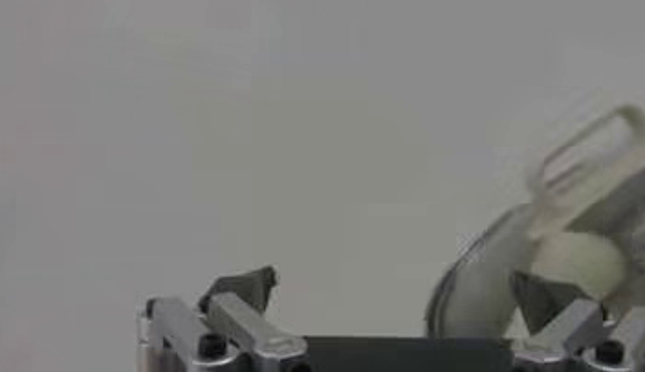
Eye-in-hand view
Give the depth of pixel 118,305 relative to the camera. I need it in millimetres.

699mm or so.

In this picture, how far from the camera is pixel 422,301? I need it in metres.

It's about 0.702m away.

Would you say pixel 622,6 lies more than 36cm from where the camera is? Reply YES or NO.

YES

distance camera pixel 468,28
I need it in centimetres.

I'd estimate 68.9cm.

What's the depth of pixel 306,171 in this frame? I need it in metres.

Estimated at 0.695m.

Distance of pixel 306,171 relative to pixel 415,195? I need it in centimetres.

About 12.7cm, straight-line.

